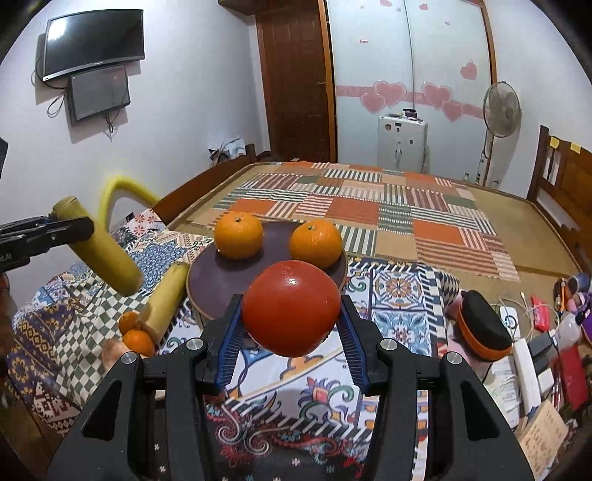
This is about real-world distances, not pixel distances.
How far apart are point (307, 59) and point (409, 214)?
2357 millimetres

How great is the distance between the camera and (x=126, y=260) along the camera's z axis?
17.4 centimetres

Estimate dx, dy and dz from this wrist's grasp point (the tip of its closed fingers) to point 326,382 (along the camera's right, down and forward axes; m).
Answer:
(0.031, 0.083, 0.044)

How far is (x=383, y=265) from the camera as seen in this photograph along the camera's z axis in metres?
0.289

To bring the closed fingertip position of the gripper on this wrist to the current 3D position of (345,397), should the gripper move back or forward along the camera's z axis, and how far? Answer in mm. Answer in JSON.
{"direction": "forward", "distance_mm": 29}

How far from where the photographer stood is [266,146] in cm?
282.8

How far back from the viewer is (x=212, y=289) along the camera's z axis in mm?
266

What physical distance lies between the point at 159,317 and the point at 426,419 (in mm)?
278

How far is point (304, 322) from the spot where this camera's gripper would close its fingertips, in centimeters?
3.7

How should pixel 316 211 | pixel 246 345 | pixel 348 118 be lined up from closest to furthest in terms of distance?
1. pixel 246 345
2. pixel 316 211
3. pixel 348 118

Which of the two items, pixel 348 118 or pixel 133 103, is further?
pixel 348 118

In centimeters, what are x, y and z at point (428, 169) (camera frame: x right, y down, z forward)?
(127.4, -69.8, 173.8)

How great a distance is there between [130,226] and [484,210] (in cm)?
144.7

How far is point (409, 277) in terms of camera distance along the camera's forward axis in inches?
10.35

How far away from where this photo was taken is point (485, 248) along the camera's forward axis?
553 mm

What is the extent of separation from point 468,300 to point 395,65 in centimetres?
198.7

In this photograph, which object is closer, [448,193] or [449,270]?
[449,270]

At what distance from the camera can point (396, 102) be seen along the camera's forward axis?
1527mm

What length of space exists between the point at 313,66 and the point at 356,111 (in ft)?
3.102

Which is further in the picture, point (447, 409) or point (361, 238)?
point (361, 238)

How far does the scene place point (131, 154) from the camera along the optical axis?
1.132m

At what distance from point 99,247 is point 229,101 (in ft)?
7.962

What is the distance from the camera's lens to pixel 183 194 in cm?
90.6

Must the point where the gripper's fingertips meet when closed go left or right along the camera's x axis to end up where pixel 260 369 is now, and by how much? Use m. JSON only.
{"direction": "left", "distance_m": 0.027}

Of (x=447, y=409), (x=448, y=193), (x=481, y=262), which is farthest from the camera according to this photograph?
(x=448, y=193)

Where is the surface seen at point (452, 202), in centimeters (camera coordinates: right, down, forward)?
(71.9, -18.9, 81.1)

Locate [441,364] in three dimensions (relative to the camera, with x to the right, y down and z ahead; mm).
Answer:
(56, 43, 61)
